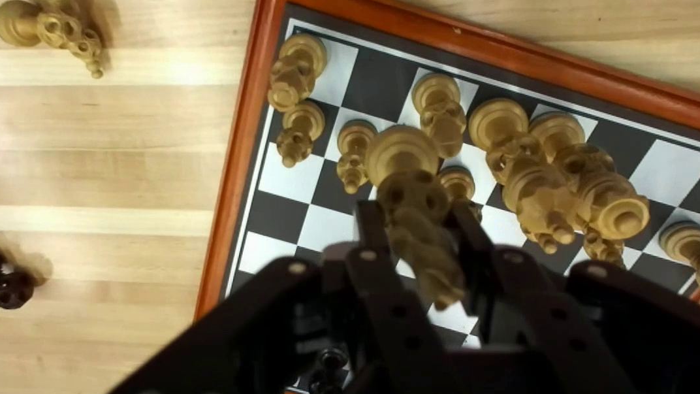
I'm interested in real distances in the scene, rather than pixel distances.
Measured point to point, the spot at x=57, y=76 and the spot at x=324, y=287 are 0.313 meters apart.
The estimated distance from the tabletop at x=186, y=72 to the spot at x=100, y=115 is 0.078 meters.
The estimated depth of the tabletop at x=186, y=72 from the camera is 0.325 meters.
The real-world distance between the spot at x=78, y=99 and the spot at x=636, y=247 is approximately 0.416 meters.
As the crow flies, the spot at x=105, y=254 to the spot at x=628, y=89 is 0.416 meters.
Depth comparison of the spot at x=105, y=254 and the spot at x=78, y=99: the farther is the spot at x=105, y=254.
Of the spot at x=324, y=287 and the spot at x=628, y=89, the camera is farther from the spot at x=628, y=89.
